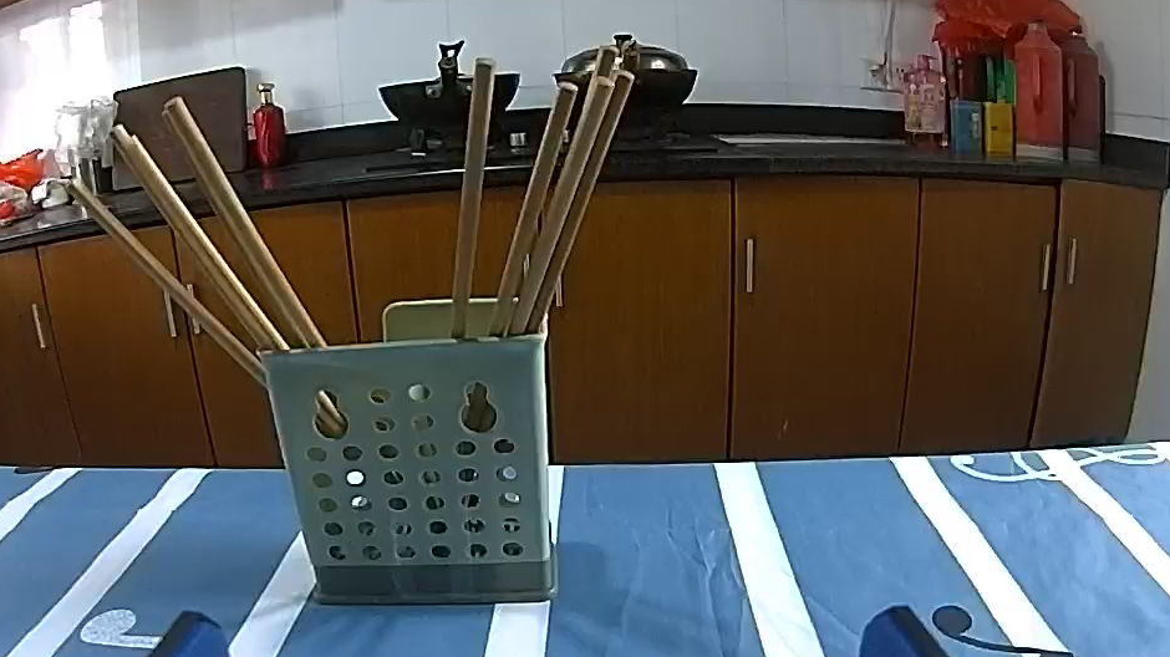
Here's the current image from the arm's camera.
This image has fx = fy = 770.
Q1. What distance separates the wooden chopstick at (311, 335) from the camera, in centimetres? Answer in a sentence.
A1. Measured from the camera, the wooden chopstick at (311, 335) is 33.5 centimetres away.

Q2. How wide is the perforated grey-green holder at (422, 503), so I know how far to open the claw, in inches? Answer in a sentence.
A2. The span of the perforated grey-green holder at (422, 503) from edge to edge is 5.1 inches.

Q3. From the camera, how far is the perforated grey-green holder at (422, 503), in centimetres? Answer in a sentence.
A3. Seen from the camera, the perforated grey-green holder at (422, 503) lies at a depth of 36.9 centimetres.

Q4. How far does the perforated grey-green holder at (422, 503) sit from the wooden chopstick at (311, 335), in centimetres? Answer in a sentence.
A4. The perforated grey-green holder at (422, 503) lies at a distance from the wooden chopstick at (311, 335) of about 9.8 centimetres.

